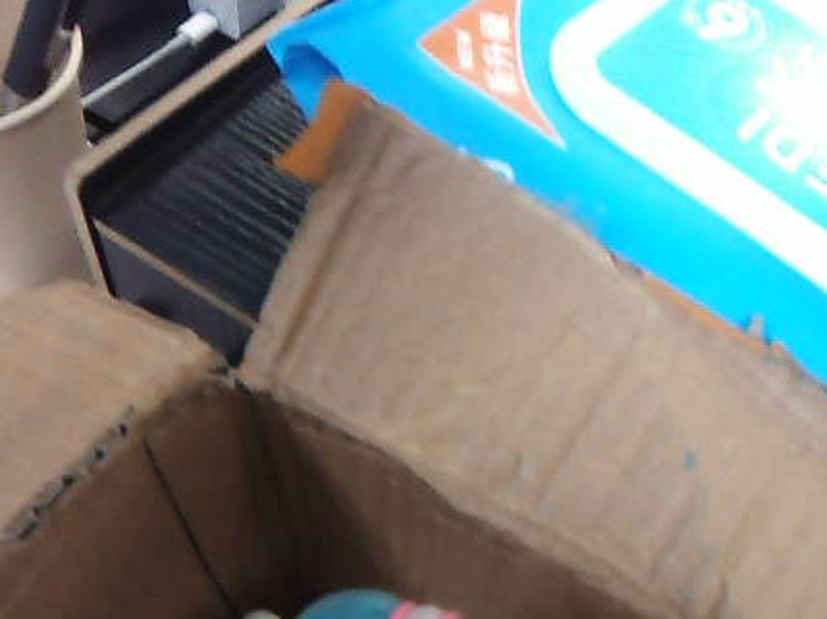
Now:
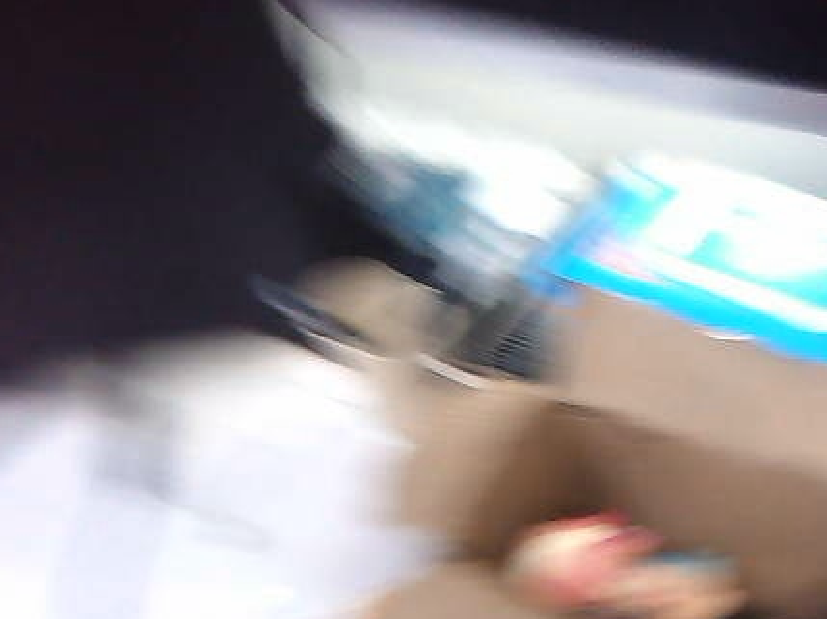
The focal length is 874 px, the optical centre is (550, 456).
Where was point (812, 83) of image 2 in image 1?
out of view
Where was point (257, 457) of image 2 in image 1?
out of view
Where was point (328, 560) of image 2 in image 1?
out of view
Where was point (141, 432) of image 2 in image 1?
out of view
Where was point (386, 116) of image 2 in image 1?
out of view
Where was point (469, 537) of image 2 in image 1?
out of view
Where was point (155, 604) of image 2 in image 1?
out of view
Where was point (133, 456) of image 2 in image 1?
out of view
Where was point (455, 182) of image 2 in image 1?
out of view
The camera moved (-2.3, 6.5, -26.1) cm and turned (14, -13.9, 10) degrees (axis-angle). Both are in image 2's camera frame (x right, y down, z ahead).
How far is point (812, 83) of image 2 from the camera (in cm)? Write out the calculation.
In image 1: out of view, so can't triangulate
Depth by eye: about 35.3 cm
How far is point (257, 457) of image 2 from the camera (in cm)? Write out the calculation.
In image 1: out of view, so can't triangulate
Depth by eye: about 62.3 cm
